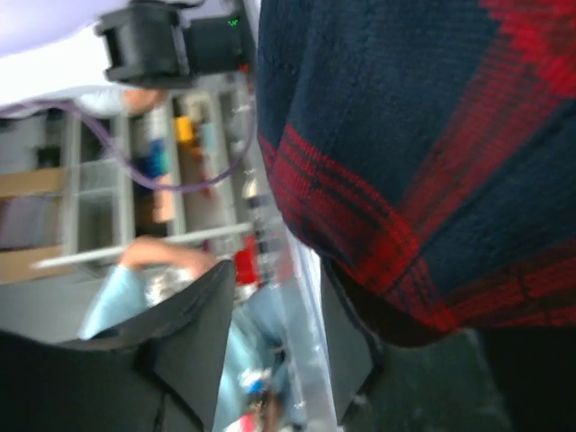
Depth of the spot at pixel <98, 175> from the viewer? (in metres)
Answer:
2.627 metres.
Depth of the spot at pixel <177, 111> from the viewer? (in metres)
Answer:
2.687 metres.
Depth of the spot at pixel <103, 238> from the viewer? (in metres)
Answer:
2.685 metres.
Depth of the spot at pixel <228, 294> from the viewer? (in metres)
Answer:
0.121 metres.
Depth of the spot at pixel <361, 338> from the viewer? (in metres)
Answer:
0.069 metres.
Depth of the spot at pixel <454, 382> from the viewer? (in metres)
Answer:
0.034 metres.
